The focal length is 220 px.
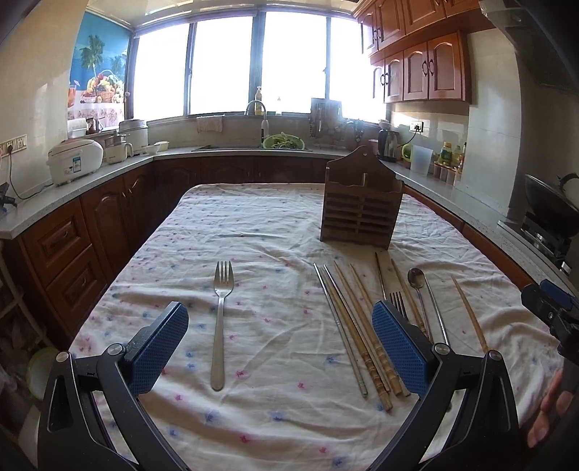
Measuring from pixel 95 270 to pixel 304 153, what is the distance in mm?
1332

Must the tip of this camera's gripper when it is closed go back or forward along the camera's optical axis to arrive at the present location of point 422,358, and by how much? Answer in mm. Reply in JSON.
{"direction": "back", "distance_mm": 73}

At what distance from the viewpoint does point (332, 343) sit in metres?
0.22

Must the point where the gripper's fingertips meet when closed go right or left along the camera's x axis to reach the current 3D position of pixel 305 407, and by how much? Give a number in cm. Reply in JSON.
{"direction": "right", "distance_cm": 2.4}

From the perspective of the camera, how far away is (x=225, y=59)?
156.2 centimetres

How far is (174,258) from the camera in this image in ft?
1.14

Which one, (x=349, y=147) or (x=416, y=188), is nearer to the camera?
(x=416, y=188)

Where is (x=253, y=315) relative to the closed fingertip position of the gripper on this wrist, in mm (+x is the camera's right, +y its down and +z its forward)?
(-29, 57, 121)

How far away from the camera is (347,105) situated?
1.78 metres

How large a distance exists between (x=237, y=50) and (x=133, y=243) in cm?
189.2

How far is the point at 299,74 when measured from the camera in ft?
5.42

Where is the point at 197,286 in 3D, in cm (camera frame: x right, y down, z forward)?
(-11.3, 6.8, 29.2)

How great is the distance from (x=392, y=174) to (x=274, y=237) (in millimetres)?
270

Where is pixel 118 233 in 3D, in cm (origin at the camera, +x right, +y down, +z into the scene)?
(-86.3, -2.3, 98.0)

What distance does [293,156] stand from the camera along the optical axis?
1324 mm

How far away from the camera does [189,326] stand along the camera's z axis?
230mm

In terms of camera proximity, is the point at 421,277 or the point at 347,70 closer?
the point at 421,277

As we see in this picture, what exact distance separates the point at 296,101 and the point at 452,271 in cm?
194.8

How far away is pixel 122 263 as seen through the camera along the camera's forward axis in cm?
101.9

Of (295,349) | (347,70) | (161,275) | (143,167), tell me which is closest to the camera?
(295,349)

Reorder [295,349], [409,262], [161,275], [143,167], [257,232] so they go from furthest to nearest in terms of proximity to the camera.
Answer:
[143,167] > [257,232] > [409,262] > [161,275] > [295,349]

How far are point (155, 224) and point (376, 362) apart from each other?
1607 millimetres

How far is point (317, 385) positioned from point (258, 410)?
2.37 inches

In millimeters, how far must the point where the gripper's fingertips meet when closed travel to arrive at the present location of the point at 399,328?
73

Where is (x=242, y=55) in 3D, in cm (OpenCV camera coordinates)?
(-33.1, -169.4, 155.7)

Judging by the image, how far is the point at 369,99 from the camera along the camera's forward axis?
1.65m

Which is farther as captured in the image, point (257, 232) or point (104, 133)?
point (104, 133)
